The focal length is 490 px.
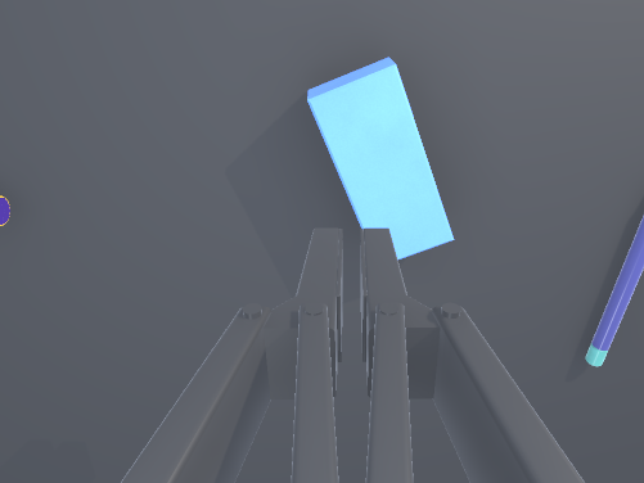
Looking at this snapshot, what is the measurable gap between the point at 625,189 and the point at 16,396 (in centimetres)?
36.4

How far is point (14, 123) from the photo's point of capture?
8.99 inches

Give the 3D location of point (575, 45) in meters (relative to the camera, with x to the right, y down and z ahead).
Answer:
(0.114, -0.088, 0.210)

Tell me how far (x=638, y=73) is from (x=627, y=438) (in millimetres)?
251

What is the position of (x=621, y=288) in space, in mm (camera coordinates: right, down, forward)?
(166, 26, 263)

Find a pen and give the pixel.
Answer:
[631,270]

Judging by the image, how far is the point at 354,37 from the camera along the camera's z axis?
0.210 metres

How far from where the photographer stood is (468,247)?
0.850 ft

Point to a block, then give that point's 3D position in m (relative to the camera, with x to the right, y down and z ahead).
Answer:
(381, 156), at (0.026, -0.037, 0.210)

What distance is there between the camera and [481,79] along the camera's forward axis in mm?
217

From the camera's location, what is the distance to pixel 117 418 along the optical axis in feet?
1.035

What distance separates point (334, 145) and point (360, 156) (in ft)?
0.040

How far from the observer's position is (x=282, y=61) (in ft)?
0.704

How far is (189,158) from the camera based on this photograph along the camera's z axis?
0.236m

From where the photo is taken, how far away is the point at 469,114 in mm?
225

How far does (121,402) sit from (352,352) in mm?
145
